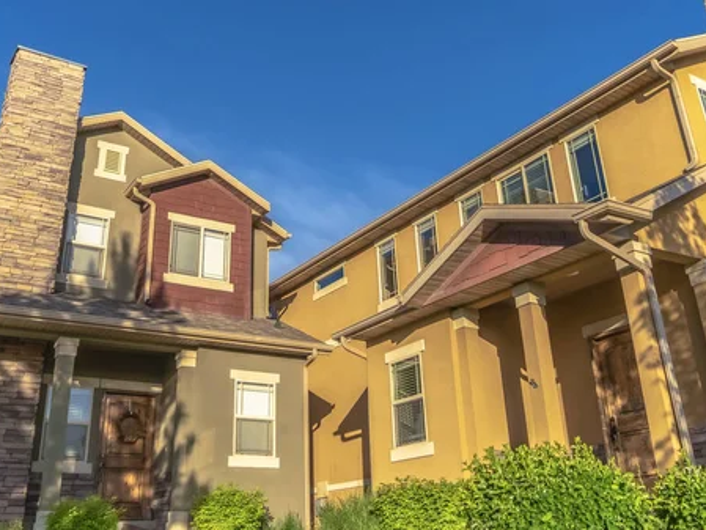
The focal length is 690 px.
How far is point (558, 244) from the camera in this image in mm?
9973

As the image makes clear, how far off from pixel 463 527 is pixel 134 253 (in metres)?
10.2

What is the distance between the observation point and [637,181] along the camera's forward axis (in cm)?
1176

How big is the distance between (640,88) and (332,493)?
1153 centimetres

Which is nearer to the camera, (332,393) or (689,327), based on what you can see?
(689,327)

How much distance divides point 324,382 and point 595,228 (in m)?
10.6

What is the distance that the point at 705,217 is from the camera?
10.3m

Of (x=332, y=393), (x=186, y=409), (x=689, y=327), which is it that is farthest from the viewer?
(x=332, y=393)

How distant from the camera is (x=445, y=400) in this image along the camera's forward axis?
11.4 meters

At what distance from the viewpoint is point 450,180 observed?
1532 centimetres

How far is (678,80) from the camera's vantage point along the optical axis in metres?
11.5

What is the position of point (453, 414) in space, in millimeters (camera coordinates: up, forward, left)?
(-2407, 11132, -1621)

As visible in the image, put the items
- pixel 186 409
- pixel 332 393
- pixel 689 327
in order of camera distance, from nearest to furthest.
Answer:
pixel 689 327, pixel 186 409, pixel 332 393

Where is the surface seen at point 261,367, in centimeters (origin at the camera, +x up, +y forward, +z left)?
(-209, 1405, 187)

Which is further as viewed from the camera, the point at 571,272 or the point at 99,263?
the point at 99,263

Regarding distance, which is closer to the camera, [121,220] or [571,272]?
[571,272]

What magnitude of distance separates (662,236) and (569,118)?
408cm

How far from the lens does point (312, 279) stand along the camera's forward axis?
67.2 ft

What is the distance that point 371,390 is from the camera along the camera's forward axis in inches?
517

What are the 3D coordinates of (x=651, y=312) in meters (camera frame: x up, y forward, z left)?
(-0.63, 9.28, -3.99)

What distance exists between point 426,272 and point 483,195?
4022mm

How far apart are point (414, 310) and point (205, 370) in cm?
436

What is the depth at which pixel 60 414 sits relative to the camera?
11605mm
